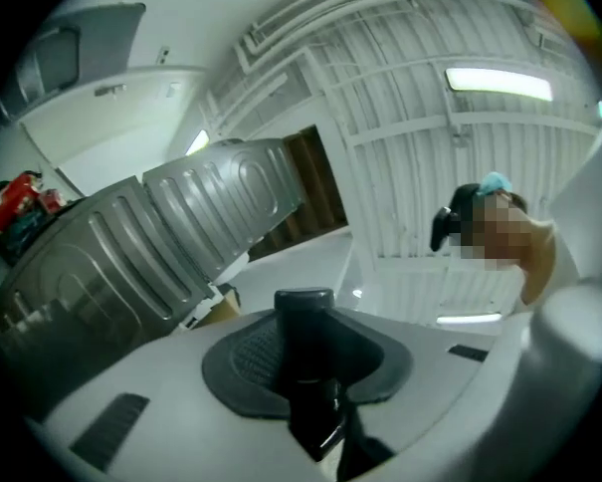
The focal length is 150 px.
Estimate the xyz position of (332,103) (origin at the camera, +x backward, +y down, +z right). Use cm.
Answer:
(-104.0, -123.5, 28.3)

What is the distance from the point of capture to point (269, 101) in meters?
1.33

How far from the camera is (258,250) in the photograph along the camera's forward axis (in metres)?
2.10

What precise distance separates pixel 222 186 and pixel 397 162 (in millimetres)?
1675

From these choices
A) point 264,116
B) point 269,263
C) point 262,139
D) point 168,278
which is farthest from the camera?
point 269,263

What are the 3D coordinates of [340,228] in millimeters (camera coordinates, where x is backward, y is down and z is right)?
(-1956, -165, 529)

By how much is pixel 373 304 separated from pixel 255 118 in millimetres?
2927

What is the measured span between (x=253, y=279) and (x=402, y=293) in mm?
2528

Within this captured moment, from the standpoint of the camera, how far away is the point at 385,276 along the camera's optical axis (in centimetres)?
230.9

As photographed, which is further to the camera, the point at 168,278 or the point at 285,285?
the point at 285,285

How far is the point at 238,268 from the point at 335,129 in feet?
4.77

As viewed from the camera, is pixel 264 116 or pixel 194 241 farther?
pixel 264 116

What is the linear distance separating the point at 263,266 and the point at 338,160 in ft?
5.58

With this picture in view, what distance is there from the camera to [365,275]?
7.035 feet

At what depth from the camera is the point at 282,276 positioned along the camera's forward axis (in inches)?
70.78

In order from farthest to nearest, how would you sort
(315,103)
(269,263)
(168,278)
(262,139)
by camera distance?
(269,263), (315,103), (262,139), (168,278)

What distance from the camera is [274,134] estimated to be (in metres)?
1.51

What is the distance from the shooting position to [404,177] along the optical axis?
1381 millimetres

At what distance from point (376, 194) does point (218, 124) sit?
2369 millimetres

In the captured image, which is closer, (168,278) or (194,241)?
(168,278)

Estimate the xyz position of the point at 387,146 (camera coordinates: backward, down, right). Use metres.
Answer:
(-1.283, -0.981, 0.905)

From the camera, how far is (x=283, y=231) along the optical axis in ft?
6.62

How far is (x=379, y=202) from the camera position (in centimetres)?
168.9
